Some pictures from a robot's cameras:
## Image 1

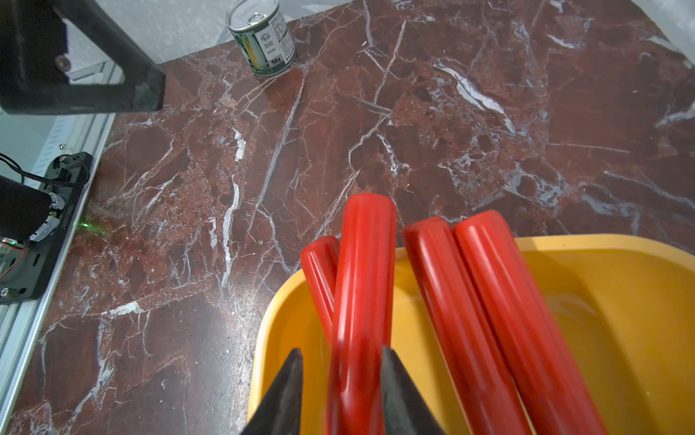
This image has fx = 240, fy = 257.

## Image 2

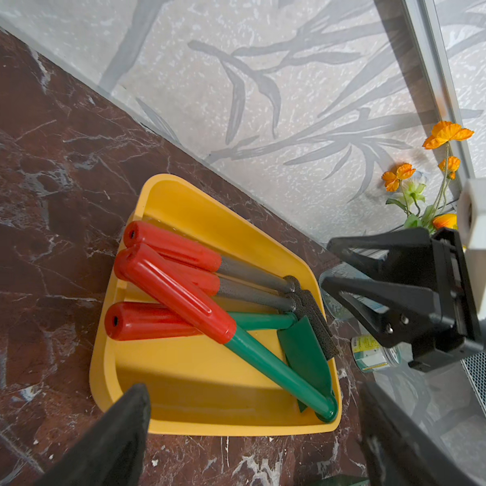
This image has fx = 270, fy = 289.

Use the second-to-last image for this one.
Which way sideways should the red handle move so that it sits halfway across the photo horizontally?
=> left
